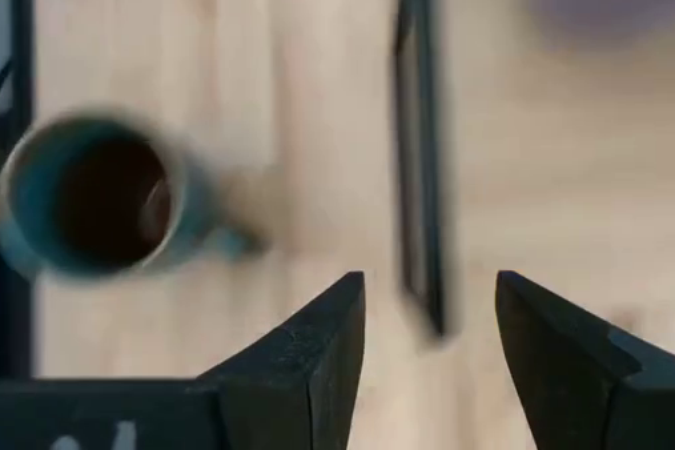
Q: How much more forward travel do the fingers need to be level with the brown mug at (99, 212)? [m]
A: The remaining forward travel before the fingers are even with the brown mug at (99, 212) is 0.164 m.
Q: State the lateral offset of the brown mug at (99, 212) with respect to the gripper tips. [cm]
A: The lateral move that lines the hand up with the brown mug at (99, 212) is 20.3 cm to the left.
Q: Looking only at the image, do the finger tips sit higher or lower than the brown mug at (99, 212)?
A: The finger tips are lower in the image.
